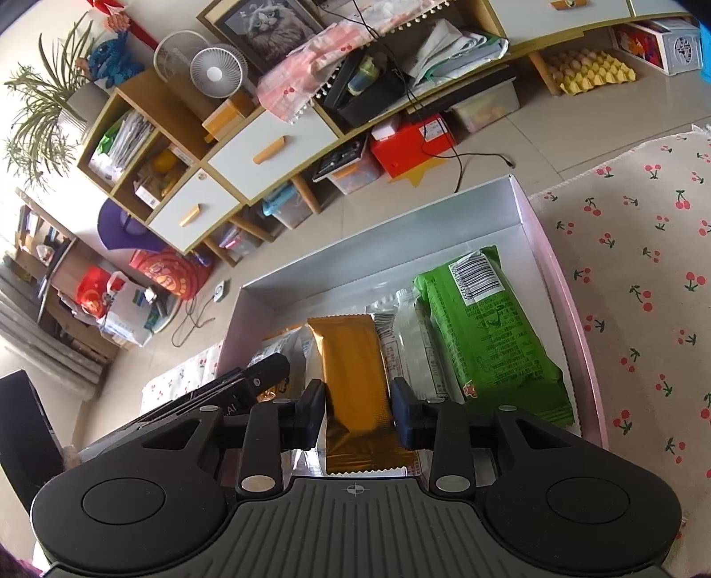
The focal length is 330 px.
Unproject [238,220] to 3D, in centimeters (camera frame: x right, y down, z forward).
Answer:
(-42.1, -30.6, 110.5)

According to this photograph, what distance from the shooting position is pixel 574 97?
67.4 centimetres

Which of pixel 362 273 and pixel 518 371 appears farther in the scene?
pixel 362 273

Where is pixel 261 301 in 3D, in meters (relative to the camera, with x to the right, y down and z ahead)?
(-0.090, -0.005, 0.304)

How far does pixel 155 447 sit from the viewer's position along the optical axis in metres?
0.068

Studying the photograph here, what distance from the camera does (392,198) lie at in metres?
0.906

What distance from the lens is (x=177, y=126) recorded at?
2.666 feet

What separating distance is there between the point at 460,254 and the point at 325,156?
2.821 feet

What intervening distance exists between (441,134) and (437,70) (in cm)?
19.8

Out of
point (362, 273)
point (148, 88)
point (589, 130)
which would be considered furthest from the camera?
point (148, 88)

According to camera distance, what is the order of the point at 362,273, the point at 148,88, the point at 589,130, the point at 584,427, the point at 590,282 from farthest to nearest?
1. the point at 148,88
2. the point at 589,130
3. the point at 362,273
4. the point at 590,282
5. the point at 584,427

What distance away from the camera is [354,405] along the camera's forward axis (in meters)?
0.122

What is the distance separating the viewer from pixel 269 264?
113.1 centimetres

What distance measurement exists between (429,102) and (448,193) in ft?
0.860

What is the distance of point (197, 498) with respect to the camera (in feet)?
0.160

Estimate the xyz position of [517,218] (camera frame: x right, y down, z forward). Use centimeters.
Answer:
(11.6, -6.3, 21.3)

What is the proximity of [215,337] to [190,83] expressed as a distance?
2.859 feet

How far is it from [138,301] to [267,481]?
6.058 ft

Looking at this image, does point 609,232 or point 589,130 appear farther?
point 589,130

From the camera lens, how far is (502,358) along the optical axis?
0.447 ft

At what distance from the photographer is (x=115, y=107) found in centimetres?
69.0

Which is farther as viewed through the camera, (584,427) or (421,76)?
(421,76)

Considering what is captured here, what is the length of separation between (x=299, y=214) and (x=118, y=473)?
1.133 metres
